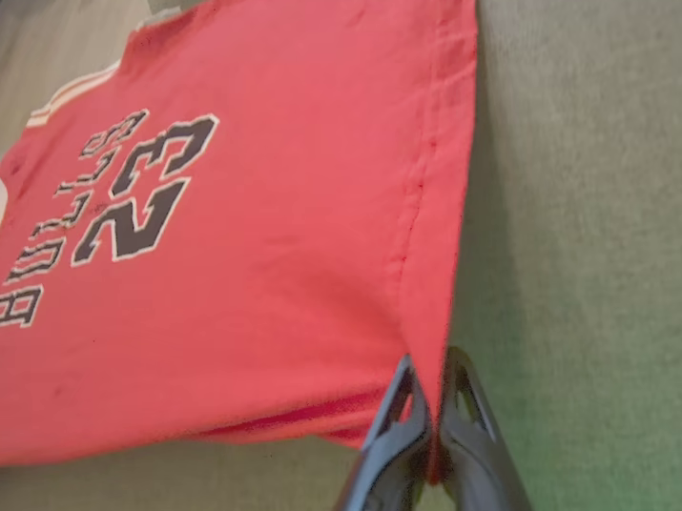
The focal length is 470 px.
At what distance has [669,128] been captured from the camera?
0.431 ft

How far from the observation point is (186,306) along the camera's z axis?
193 mm

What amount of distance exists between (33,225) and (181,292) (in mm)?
182

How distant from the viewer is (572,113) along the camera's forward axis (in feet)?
0.50

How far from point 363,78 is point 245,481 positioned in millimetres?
165

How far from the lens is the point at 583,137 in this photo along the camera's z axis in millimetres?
146

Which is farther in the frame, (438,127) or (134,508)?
(134,508)

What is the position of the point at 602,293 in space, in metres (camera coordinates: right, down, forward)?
(0.074, 0.010, 0.124)

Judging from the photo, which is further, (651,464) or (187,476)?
(187,476)

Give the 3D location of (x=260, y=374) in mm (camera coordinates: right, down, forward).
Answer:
(-25, 38, 154)

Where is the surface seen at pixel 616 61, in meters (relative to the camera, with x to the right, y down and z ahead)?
(0.090, -0.065, 0.150)

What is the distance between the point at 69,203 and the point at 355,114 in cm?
19.9

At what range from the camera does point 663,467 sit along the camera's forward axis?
0.330 ft

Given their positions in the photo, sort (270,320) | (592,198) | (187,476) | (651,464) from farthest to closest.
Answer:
1. (187,476)
2. (270,320)
3. (592,198)
4. (651,464)

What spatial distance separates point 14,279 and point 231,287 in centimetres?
18.2

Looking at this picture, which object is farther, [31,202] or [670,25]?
[31,202]

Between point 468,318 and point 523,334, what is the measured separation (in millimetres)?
18

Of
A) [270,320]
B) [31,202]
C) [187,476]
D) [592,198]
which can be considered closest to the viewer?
[592,198]

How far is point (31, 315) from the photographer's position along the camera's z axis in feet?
0.86

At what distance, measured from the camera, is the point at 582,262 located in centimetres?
13.1

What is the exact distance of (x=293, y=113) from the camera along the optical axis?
0.730ft

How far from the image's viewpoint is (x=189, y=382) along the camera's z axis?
0.558 ft

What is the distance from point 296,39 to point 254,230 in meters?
0.12
